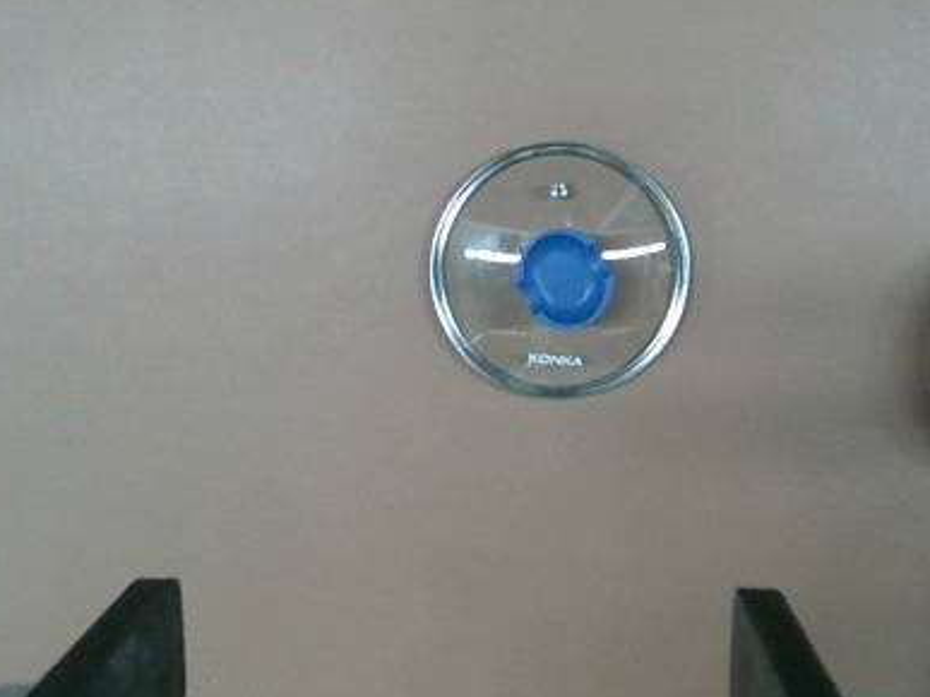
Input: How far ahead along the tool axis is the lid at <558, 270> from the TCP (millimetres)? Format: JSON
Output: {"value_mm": 409}
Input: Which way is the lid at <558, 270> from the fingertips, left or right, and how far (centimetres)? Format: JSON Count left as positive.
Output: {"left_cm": -3.5}
